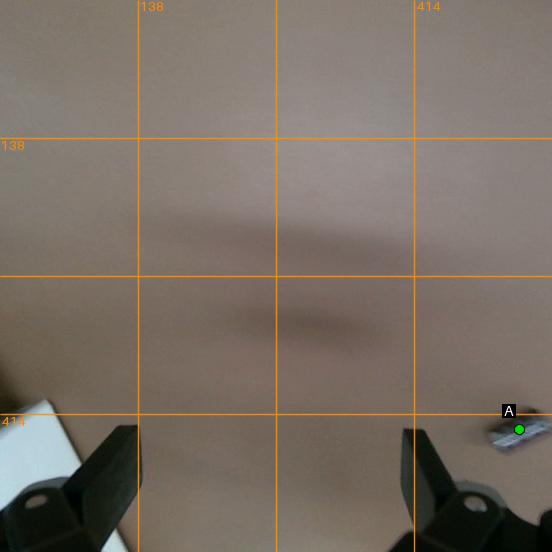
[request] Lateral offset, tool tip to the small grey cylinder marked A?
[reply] Right by 25.8 centimetres
